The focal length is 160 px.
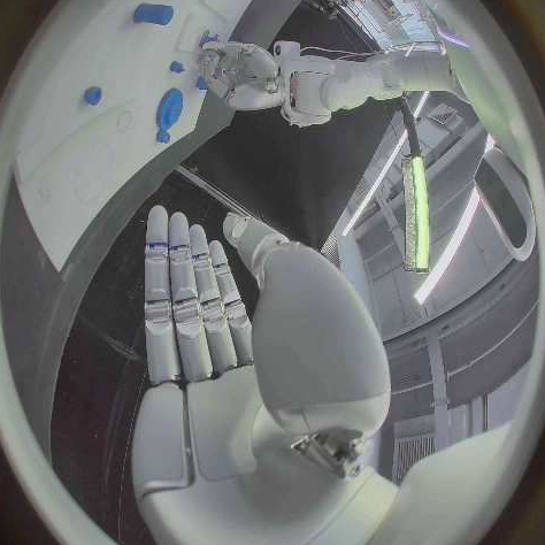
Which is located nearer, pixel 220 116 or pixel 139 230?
pixel 220 116

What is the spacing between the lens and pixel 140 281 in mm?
591

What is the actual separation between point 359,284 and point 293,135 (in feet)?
6.57

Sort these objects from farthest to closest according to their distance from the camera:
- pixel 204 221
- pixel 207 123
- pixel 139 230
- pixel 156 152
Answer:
1. pixel 204 221
2. pixel 139 230
3. pixel 207 123
4. pixel 156 152

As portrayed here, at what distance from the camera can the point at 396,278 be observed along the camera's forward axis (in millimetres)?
2223

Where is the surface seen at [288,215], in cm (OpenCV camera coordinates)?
(13.4, -39.0, 129.2)

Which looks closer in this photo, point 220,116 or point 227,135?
point 220,116

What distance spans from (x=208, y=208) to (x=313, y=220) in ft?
2.98

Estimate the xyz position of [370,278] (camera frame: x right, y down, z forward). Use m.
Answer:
(1.811, 0.094, 2.540)

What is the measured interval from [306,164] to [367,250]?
223.3 cm

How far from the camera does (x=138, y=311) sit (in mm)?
561

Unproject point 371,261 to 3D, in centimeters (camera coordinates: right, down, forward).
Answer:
(186.3, -16.2, 257.3)

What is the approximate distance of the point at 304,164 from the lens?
3.539ft

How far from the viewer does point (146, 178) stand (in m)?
0.23

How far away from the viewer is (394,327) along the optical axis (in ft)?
6.59

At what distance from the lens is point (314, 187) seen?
1196 mm

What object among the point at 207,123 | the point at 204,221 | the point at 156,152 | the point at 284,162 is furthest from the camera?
the point at 284,162

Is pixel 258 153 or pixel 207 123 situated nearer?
pixel 207 123

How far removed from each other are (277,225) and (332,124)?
0.81 metres

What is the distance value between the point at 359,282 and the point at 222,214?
7.229ft

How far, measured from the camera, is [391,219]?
6.665 ft

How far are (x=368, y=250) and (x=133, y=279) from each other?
326.0 centimetres

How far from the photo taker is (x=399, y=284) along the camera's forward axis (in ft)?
7.05
